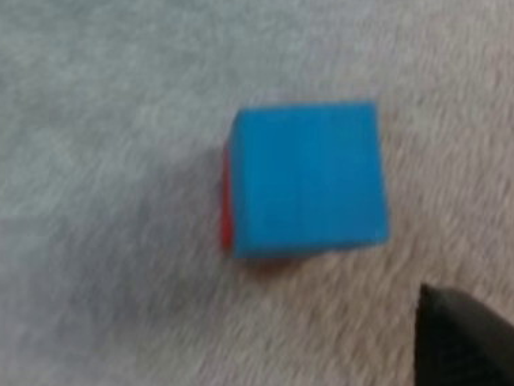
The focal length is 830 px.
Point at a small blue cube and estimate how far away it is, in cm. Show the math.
Position in the image: (306, 177)
Edge pixels: (301, 105), (312, 253)
Apparent size = √((312 - 301)² + (253 - 105)²) = 148 px
Real size ≈ 4.2 cm
Distance = focal length · real size / apparent size = 830 · 4.2 / 148 = 23.6 cm
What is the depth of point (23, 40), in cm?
32.6
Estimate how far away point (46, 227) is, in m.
0.307
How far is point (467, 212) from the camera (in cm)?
30.8
